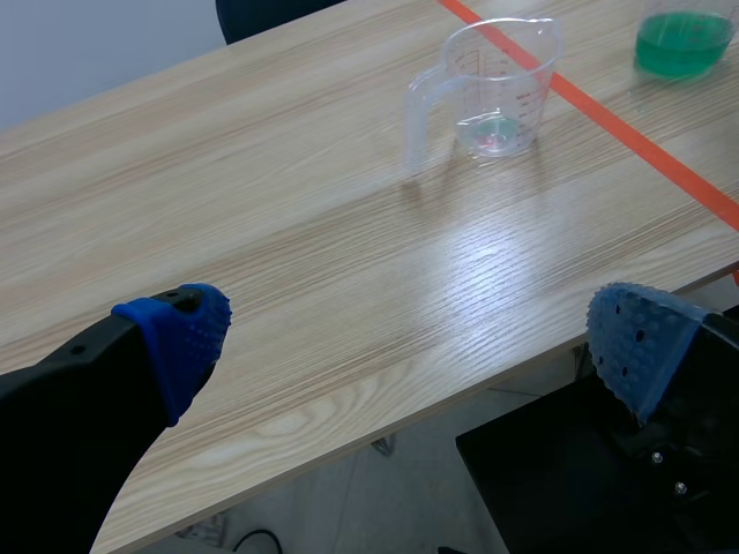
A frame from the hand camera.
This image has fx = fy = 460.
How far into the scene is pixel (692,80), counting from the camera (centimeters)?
I'd estimate 41.8 centimeters.
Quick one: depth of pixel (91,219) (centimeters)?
Maybe 45.6 centimeters.
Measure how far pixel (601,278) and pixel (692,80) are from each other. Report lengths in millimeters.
It's about 253 millimeters.
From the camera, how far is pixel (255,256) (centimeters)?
About 38.7 centimeters from the camera.
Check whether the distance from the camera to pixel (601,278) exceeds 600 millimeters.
no
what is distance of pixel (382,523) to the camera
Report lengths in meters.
I'd estimate 0.894 meters.
